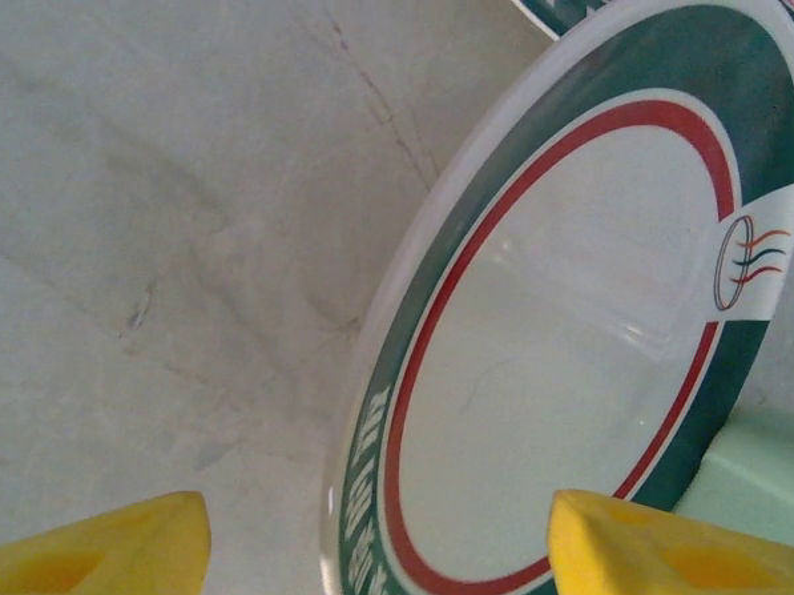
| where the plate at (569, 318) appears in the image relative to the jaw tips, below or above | Above |
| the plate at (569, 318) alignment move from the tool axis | Right: 5.9 cm, up: 0.3 cm |
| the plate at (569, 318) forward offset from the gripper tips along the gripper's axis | 7.6 cm |
